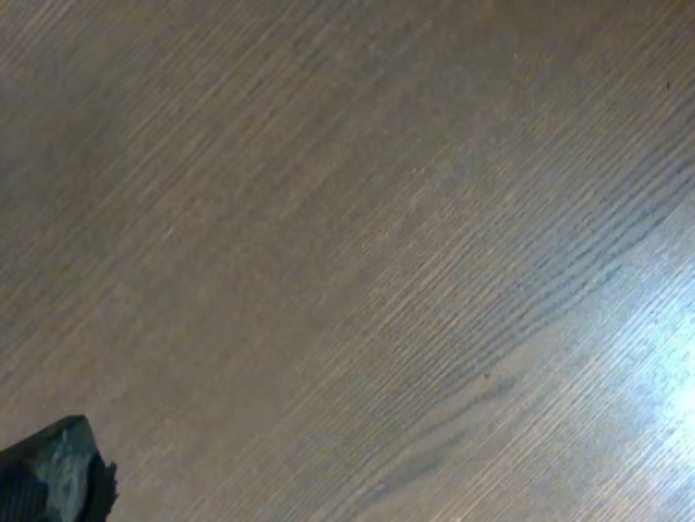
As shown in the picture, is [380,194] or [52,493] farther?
[380,194]

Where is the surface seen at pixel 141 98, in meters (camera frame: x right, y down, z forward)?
(-0.097, -0.077, 0.285)

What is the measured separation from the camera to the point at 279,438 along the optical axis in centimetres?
29.3

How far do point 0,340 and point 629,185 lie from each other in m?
0.310

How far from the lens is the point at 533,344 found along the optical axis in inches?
11.30

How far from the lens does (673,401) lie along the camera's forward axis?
0.287 metres

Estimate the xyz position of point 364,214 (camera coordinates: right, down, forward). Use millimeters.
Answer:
(8, -22, 286)

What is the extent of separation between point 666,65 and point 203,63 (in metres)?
0.224

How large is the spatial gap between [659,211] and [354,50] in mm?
167

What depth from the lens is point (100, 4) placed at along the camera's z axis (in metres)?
0.283

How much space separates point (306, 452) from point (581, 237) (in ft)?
0.553

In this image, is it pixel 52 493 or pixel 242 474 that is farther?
pixel 242 474

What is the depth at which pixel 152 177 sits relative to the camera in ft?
0.942

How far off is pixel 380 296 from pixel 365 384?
0.043 metres

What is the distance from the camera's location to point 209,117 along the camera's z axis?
28.5 cm

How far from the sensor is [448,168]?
0.929 ft

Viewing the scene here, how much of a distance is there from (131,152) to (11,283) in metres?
0.084

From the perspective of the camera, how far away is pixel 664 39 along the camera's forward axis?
27.7 centimetres

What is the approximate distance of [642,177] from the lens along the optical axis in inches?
11.07

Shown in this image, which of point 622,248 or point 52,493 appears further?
point 622,248

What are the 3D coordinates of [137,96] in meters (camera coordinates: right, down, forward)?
(-0.099, -0.078, 0.285)
